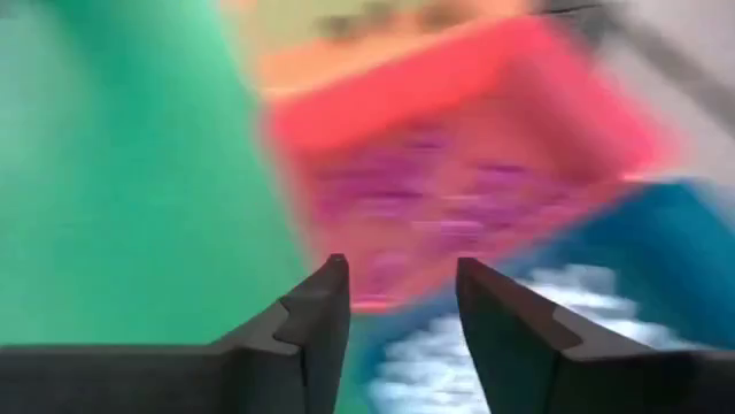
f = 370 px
> Camera-to-surface at (53,326) range?
~21.3 cm
> Can you tell how far the surface at (41,263) is from the camera?
~23.1 cm
> Compute the norm of the vector from the surface at (25,113) to the surface at (53,326).
~18.6 cm
> The surface at (82,40): more than 24 cm from the lens or not?
Yes
